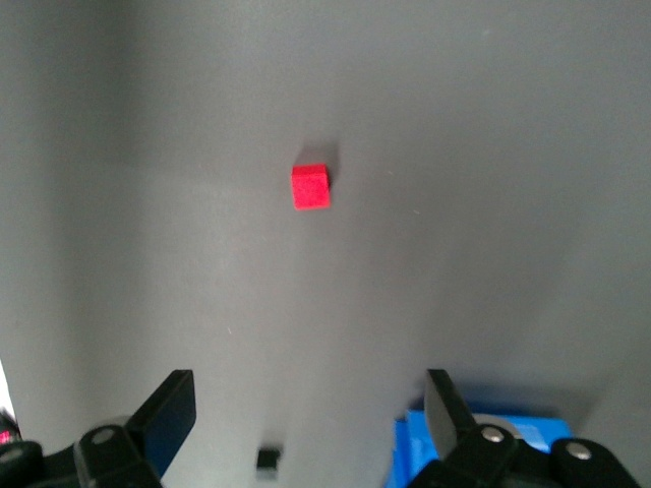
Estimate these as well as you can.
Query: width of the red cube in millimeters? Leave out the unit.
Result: 37
